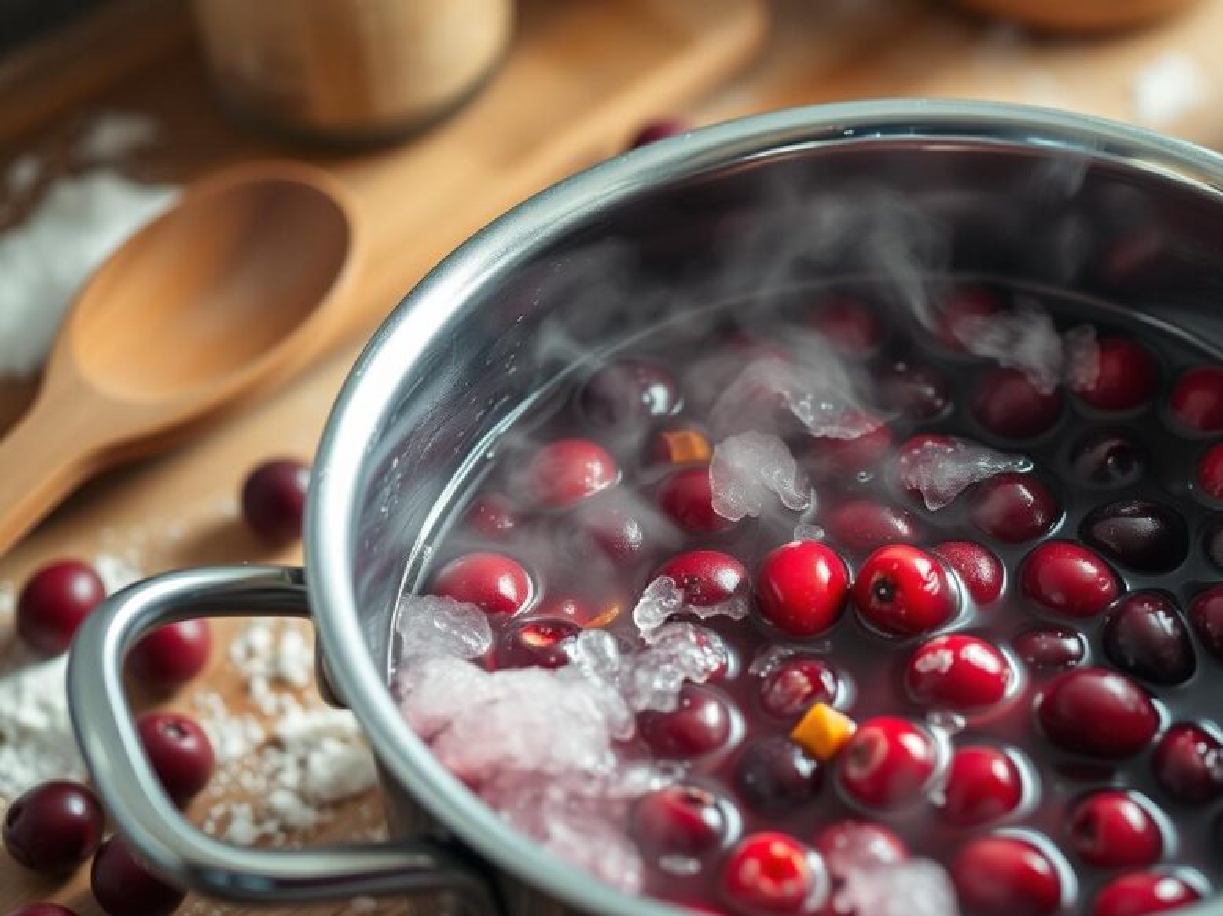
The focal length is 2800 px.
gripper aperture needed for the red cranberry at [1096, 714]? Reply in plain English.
The width of the red cranberry at [1096, 714] is 0.5 inches.

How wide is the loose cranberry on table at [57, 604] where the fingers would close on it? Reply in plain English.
Side to side, the width of the loose cranberry on table at [57, 604] is about 0.4 inches.

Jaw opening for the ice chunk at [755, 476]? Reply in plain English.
The ice chunk at [755, 476] is roughly 0.6 inches across.

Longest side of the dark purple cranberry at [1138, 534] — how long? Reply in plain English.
From one end to the other, the dark purple cranberry at [1138, 534] is roughly 0.7 inches.

